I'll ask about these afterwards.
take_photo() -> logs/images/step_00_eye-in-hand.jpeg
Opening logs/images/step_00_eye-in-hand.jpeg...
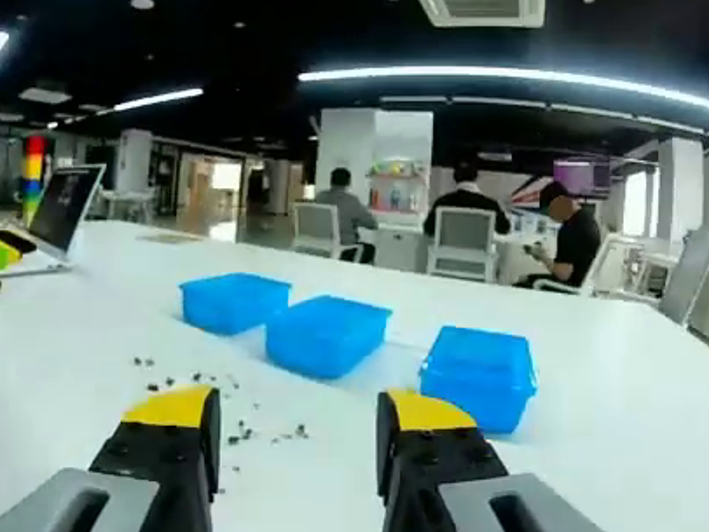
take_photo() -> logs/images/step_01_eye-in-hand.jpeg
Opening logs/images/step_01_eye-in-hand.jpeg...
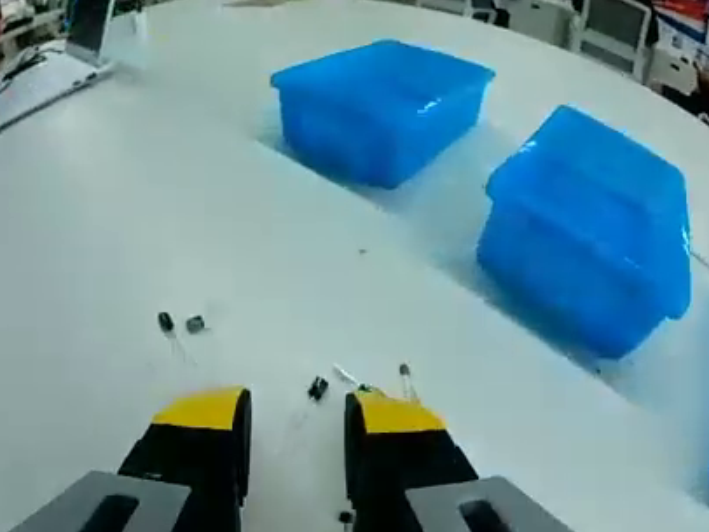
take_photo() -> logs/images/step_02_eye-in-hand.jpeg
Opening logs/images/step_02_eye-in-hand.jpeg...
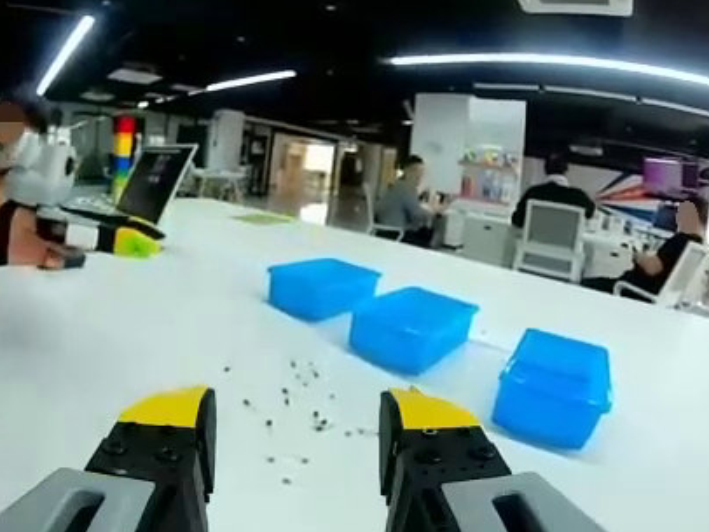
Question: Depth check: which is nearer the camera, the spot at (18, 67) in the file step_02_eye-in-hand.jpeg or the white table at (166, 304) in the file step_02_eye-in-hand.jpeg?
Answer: the white table at (166, 304) in the file step_02_eye-in-hand.jpeg

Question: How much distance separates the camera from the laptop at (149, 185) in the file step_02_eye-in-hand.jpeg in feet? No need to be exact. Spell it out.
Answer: three feet

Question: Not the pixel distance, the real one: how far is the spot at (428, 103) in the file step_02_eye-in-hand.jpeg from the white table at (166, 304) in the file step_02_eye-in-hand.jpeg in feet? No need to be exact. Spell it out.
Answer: sixteen feet

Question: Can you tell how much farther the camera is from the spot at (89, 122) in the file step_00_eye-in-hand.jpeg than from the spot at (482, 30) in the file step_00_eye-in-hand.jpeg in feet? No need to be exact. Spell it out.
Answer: five feet

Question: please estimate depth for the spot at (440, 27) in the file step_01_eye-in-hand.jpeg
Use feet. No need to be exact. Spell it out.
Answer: two feet

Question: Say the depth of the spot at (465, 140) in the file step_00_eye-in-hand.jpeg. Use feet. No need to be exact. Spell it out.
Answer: sixteen feet

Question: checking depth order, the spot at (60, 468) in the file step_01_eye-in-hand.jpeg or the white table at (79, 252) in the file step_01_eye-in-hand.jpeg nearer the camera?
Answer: the spot at (60, 468) in the file step_01_eye-in-hand.jpeg

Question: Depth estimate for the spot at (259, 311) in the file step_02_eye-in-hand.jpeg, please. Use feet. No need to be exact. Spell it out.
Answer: two feet

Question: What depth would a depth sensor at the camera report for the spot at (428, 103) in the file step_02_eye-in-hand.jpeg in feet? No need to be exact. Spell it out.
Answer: fifteen feet

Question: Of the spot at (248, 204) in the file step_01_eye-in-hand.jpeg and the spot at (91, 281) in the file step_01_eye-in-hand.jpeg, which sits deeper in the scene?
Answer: the spot at (248, 204) in the file step_01_eye-in-hand.jpeg

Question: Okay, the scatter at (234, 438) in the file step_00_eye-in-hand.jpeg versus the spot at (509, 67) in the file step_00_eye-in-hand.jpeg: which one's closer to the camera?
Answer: the scatter at (234, 438) in the file step_00_eye-in-hand.jpeg

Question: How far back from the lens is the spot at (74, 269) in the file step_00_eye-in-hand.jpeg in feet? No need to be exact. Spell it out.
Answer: two feet

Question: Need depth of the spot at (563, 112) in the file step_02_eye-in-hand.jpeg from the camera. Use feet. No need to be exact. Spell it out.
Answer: fourteen feet

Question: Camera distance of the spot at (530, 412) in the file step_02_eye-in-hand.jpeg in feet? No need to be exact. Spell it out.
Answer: one foot

